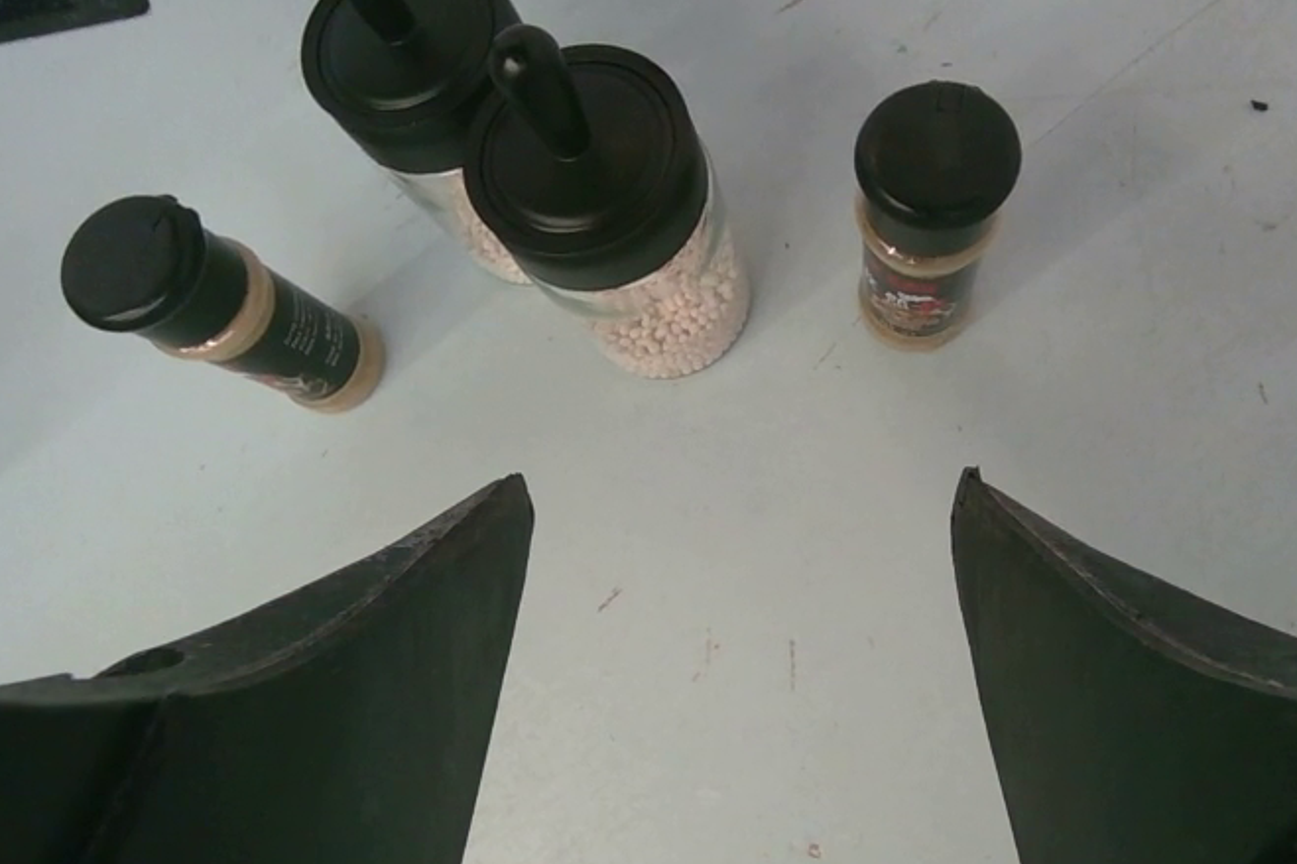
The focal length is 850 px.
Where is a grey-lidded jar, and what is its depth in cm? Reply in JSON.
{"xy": [591, 185], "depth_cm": 21.3}
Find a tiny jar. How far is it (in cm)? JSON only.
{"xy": [164, 282], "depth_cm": 23.0}
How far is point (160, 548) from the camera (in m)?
0.325
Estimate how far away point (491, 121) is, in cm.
22.6
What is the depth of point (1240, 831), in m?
0.065
